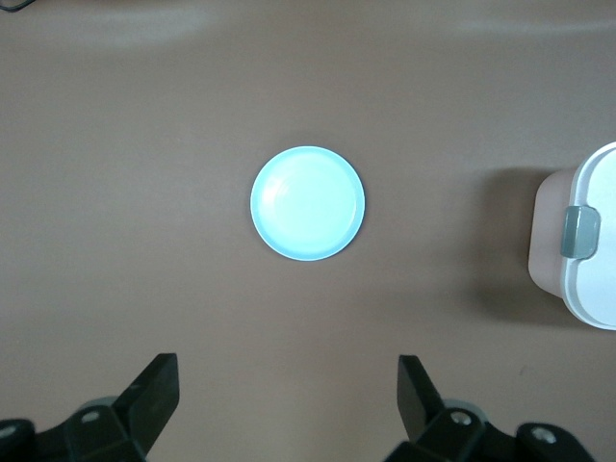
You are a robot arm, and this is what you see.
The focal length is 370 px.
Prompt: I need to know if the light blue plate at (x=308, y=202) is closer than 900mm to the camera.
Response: yes

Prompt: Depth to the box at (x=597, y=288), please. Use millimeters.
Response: 463mm

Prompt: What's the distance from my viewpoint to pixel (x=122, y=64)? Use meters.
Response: 0.626m

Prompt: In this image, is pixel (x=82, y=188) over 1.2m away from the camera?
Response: no

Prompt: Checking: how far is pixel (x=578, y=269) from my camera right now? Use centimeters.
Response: 46.2cm

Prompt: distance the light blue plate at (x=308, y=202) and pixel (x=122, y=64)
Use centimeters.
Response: 39.2cm

